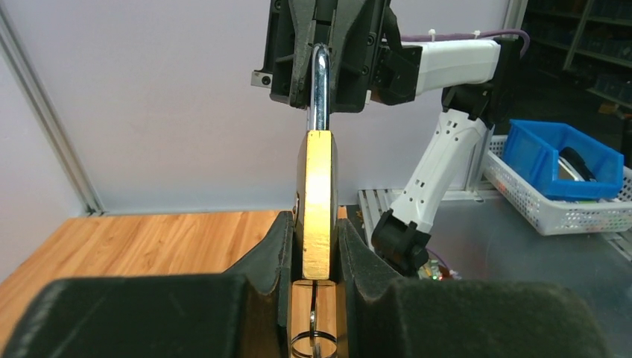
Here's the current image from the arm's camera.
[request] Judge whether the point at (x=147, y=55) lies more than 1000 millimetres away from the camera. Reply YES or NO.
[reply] NO
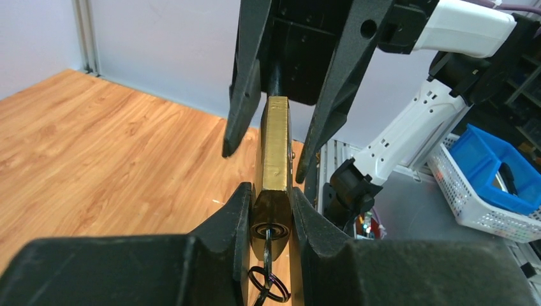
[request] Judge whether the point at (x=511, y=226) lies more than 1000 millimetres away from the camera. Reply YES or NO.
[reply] NO
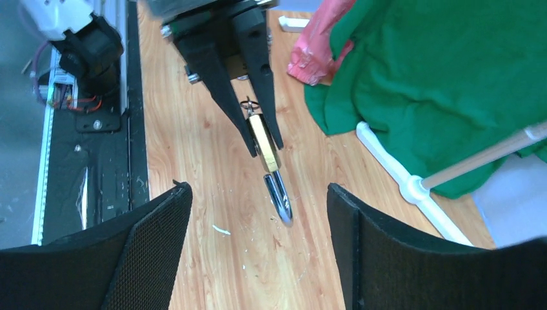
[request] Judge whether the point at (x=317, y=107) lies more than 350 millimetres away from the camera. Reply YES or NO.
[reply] YES
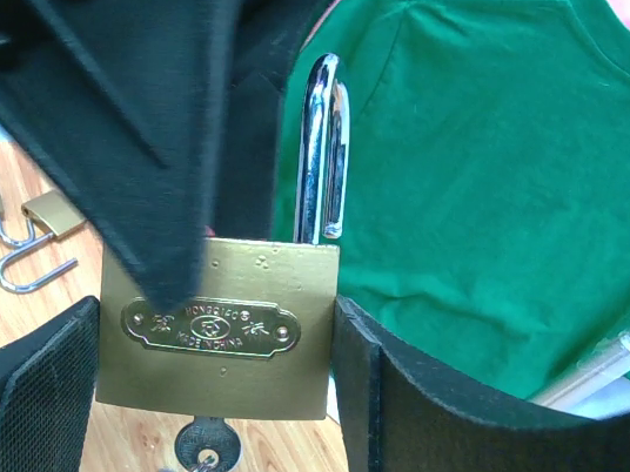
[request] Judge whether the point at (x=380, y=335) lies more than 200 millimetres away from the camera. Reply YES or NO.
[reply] NO
